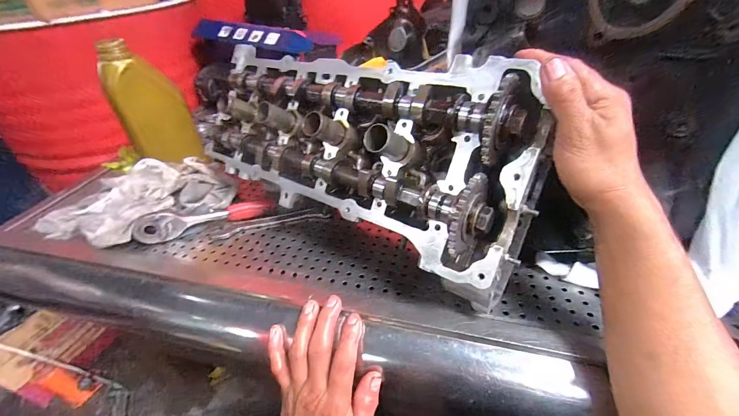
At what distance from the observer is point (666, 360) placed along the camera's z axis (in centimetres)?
22.4

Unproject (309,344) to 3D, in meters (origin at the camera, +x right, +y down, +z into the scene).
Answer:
(-0.061, 0.139, 0.323)

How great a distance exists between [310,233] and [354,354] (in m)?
0.198

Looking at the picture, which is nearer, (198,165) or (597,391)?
(597,391)

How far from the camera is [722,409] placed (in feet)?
0.660

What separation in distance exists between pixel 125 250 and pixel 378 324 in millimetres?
382

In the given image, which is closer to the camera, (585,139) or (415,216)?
(585,139)

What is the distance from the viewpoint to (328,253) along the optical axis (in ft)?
1.392

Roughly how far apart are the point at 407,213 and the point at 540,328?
0.581 feet

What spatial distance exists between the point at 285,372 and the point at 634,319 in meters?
0.318

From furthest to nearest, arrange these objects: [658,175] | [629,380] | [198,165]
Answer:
1. [198,165]
2. [658,175]
3. [629,380]

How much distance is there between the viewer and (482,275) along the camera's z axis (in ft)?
0.900

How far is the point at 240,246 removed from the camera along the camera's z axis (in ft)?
1.457

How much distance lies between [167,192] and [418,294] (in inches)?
15.44

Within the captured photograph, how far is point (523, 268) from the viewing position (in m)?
0.387

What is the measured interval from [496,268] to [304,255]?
24.9 cm

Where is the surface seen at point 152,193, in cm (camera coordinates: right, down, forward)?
(-31.7, -2.1, 46.5)

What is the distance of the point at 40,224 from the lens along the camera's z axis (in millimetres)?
484

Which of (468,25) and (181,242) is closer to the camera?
(468,25)

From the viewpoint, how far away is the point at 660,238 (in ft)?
0.761

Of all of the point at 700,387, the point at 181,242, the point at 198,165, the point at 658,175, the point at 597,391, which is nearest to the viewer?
the point at 700,387

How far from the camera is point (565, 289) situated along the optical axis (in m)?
0.360

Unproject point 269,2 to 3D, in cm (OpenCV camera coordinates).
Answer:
(-26.0, -53.8, 83.1)
